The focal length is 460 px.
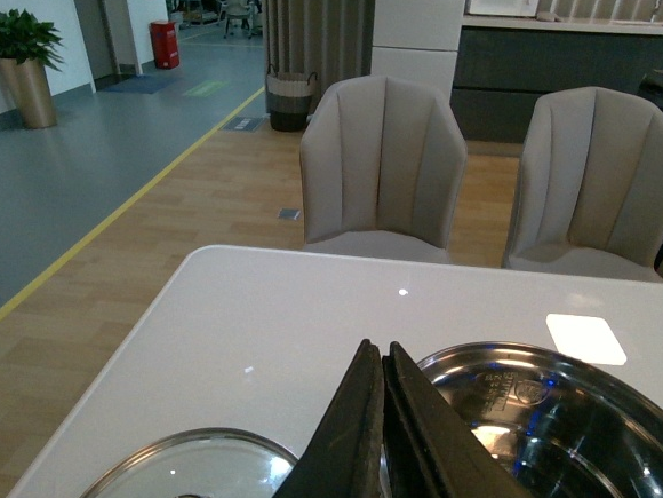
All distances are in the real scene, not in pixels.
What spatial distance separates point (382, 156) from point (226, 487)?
1.142 meters

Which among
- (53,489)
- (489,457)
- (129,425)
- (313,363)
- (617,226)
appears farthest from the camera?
(617,226)

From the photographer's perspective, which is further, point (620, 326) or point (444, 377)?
point (620, 326)

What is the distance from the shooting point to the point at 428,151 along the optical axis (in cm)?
134.3

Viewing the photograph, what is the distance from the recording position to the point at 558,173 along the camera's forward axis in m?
1.313

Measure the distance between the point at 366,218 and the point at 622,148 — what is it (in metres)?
0.771

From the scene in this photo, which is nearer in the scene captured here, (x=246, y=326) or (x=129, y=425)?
(x=129, y=425)

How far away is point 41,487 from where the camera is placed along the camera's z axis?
437 millimetres

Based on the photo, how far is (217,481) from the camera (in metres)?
0.436

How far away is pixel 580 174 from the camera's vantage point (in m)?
1.335

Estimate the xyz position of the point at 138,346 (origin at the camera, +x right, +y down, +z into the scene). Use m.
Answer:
(-0.258, 0.130, 0.609)

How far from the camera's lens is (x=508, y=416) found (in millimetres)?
395

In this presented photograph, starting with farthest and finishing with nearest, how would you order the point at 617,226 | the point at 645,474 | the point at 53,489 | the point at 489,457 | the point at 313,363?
the point at 617,226 → the point at 313,363 → the point at 53,489 → the point at 645,474 → the point at 489,457

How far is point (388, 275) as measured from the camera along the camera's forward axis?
2.504 ft

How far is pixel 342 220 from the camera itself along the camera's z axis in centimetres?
149.0

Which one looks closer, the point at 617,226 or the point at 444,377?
the point at 444,377

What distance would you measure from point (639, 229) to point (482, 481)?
5.041 ft

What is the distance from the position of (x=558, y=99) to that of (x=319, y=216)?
30.32 inches

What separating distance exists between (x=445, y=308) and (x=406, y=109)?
822 millimetres

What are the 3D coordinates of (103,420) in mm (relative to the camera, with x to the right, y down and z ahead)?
(-255, 192, 505)

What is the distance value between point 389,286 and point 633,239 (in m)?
1.010

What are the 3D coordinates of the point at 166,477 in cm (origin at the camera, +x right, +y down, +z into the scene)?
(-16.1, 22.3, 43.8)

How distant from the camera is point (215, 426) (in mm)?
499
